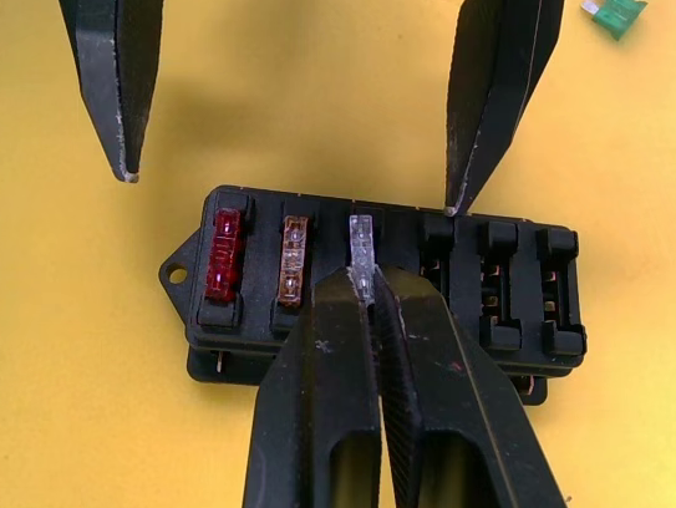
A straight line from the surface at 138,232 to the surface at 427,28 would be 117mm long.
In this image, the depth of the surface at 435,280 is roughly 124mm.
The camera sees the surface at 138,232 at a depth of 133mm.
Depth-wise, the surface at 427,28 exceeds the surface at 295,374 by 100mm.
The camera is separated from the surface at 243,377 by 121mm.
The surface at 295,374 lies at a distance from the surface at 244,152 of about 92mm.
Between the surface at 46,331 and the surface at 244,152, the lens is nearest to the surface at 46,331.
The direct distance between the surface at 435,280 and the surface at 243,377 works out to 53mm.
